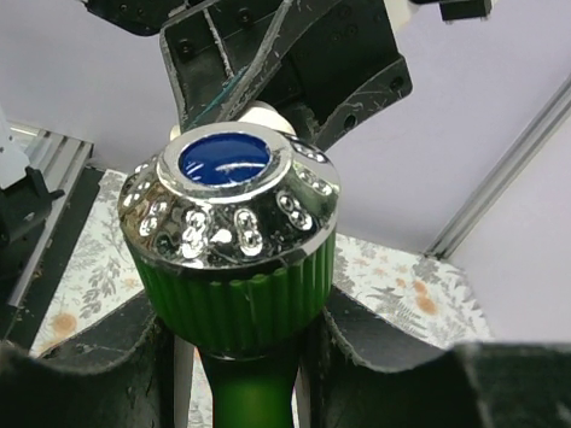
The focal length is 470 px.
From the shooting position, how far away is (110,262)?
63.9 centimetres

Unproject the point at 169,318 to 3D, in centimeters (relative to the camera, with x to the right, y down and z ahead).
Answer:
(-2.1, 1.9, 8.4)

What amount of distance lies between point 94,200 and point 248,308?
2.321 ft

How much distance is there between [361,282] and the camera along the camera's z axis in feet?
2.676

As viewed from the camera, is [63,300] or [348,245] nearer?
[63,300]

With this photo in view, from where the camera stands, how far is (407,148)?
866 mm

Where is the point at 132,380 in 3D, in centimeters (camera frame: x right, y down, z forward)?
(-2.2, 2.4, 6.6)

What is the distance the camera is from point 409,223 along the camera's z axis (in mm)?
983

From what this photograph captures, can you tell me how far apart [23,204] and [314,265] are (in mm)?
490

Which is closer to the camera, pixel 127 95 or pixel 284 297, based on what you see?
pixel 284 297

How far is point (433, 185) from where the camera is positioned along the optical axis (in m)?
0.925

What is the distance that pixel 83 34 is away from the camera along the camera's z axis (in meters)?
0.688

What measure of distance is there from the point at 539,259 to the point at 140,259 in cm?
84.5

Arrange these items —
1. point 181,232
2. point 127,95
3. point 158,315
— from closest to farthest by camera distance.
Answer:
1. point 181,232
2. point 158,315
3. point 127,95

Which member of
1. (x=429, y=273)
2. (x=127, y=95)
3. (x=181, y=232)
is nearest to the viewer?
(x=181, y=232)

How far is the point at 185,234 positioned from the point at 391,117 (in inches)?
31.31

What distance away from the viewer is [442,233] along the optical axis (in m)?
1.006

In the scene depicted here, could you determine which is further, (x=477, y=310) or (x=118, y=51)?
(x=477, y=310)

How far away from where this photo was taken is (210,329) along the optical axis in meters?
0.078

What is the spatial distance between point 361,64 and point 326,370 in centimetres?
17.1

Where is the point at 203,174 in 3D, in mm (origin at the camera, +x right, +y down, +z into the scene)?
(-13, -6, 76)

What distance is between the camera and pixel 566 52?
0.768 meters

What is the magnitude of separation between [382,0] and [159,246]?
19.6cm
